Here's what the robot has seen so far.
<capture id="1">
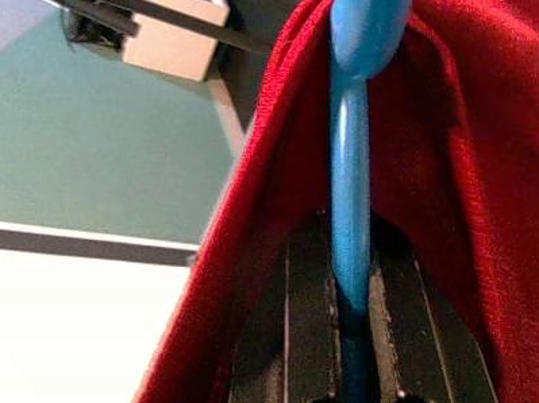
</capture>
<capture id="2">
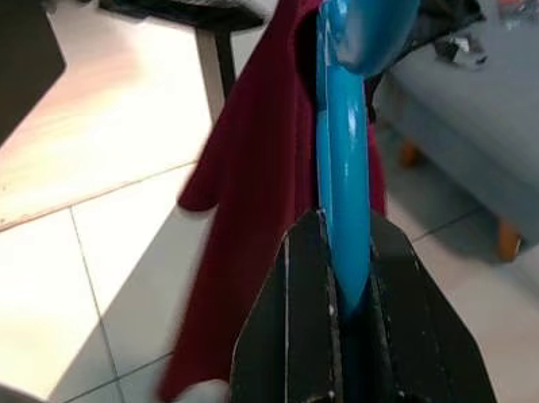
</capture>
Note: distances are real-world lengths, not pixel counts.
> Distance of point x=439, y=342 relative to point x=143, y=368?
105.5 cm
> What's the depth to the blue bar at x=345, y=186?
8.0 cm
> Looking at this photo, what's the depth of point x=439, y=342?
7.1 cm
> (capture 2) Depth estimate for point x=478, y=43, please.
100.7 cm
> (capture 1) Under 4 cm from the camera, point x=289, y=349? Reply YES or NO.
NO
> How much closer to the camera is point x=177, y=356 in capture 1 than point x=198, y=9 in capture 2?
20.0 cm
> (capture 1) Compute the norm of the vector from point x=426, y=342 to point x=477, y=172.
3.6 cm
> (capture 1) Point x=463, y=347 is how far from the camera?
7.1 cm
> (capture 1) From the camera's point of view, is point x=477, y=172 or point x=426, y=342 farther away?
Point x=477, y=172
